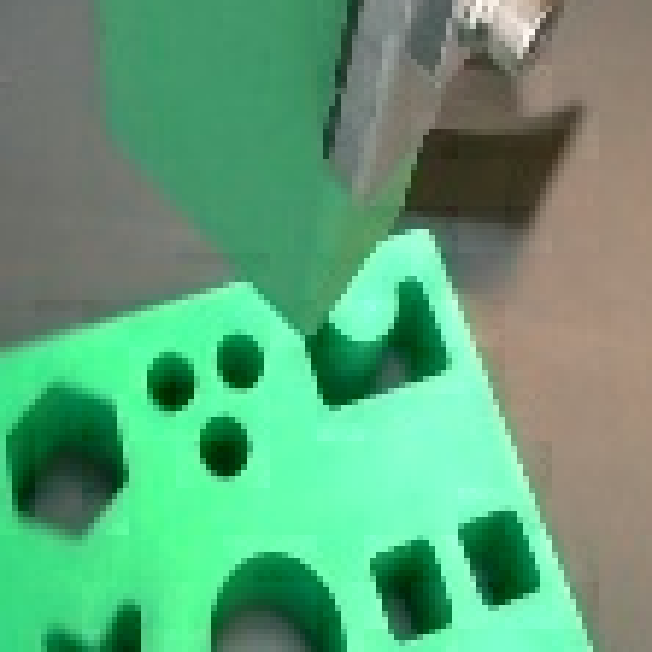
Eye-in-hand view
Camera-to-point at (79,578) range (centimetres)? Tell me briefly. Roughly 37 cm from the viewpoint.
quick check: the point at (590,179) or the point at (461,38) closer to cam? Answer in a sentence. Pretty sure it's the point at (461,38).
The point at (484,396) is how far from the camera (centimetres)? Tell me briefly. Maybe 43 cm.
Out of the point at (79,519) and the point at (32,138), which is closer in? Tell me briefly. Going with the point at (79,519).
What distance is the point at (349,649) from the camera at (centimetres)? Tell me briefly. Roughly 38 cm from the viewpoint.
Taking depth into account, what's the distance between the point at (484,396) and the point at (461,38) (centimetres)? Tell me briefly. Straight line: 31 cm.
